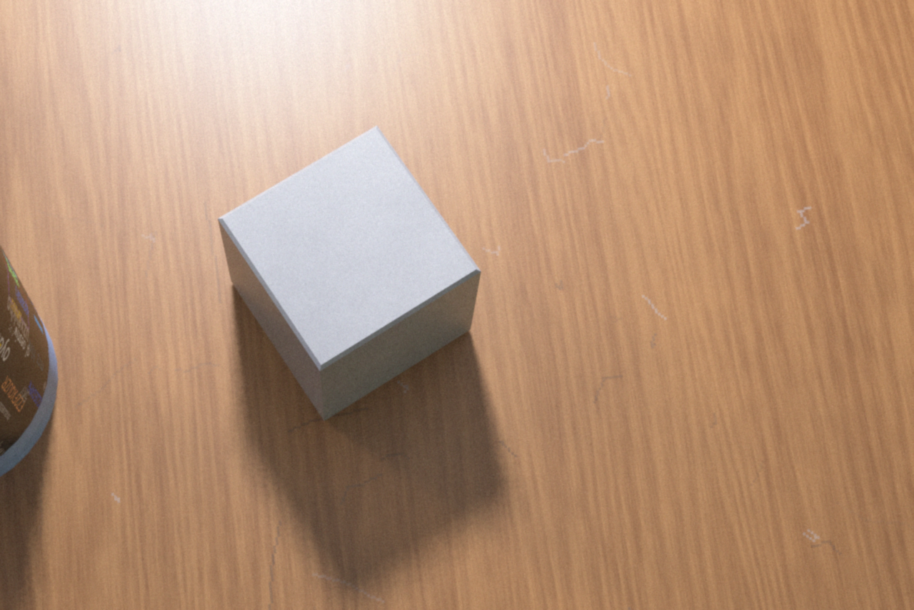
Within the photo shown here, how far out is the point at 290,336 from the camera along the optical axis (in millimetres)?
458

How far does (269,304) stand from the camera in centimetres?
46.0

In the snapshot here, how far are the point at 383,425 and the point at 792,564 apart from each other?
0.400 feet

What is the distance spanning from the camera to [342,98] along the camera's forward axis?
0.525 metres

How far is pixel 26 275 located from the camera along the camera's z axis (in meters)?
0.502

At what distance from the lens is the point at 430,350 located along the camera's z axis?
1.623 feet

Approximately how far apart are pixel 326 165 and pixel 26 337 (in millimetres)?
91

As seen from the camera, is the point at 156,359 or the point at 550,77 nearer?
the point at 156,359

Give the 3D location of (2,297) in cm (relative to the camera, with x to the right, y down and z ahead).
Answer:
(-11.0, -0.2, 41.7)

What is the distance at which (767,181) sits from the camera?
1.717 feet

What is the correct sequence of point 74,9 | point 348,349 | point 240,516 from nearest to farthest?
point 348,349, point 240,516, point 74,9

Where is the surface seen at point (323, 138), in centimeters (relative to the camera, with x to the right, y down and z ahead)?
(-4.0, -5.0, 52.1)

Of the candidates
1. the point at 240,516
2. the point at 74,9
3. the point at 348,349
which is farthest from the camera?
the point at 74,9

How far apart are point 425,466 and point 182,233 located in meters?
0.100

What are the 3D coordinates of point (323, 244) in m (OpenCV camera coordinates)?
(-0.035, -0.016, 0.456)

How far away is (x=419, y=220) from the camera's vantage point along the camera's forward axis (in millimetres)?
459

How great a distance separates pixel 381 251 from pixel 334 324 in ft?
0.078

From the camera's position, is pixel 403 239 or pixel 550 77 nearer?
pixel 403 239

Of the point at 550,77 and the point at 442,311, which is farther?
the point at 550,77

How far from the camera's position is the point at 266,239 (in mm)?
455

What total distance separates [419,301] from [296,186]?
1.81 inches

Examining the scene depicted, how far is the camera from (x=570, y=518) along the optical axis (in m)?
0.486

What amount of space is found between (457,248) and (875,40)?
0.170 m
